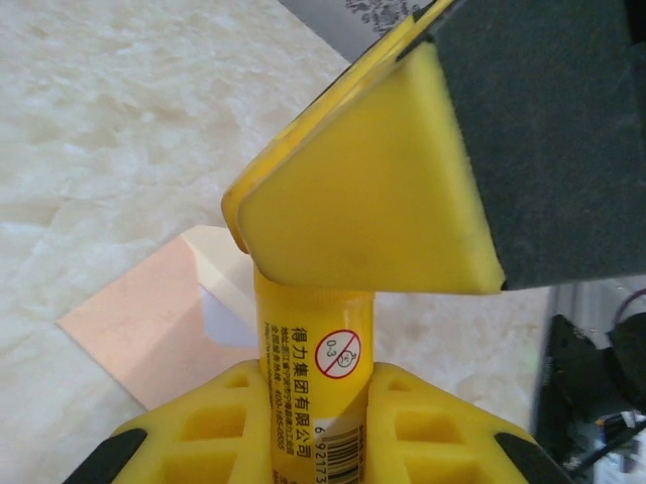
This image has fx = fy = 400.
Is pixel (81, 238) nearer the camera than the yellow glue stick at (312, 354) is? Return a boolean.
false
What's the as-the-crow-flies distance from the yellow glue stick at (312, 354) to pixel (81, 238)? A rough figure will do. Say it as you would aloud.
twenty-eight centimetres
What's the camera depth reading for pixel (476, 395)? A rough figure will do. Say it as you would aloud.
thirty-nine centimetres
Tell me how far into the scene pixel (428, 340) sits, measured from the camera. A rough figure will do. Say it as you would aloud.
forty centimetres
